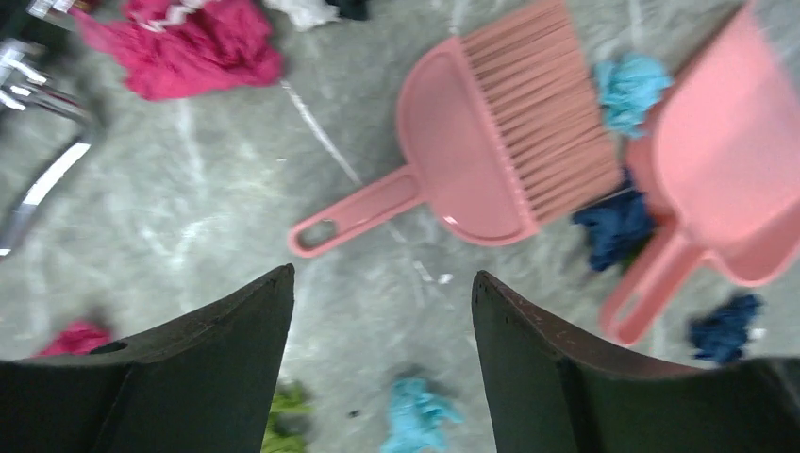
Operator: Tell me how much farther the gripper must advance to line up with the pink dustpan near (721, 178). Use inches.
Robot: ~4.5in.
Operator: Determine if the end effector, advanced 2in along its pointing direction, would still be short of the brush handle near (390, 195).
Robot: Yes.
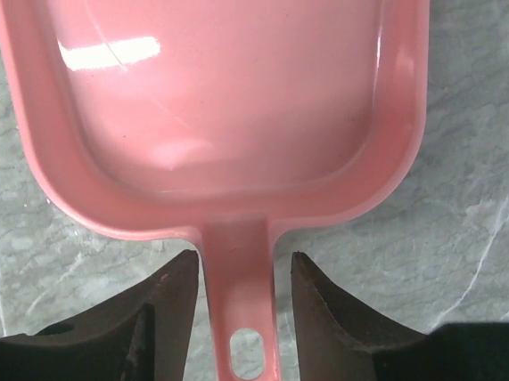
Operator: Tell me how much farther the gripper must advance to line up with the pink dustpan near (220, 116). Use inches.
Robot: ~1.9in.
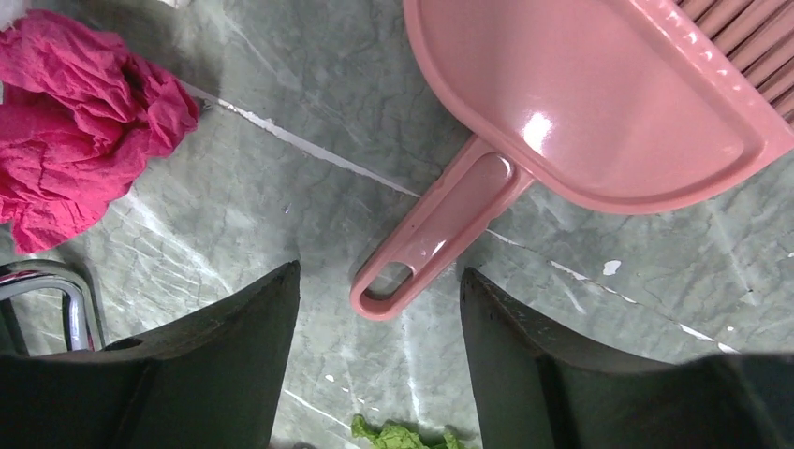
Operator: Tell me how much farther the gripper must advance to line up with the pink dustpan near (610, 109). Use inches.
Robot: ~0.7in.
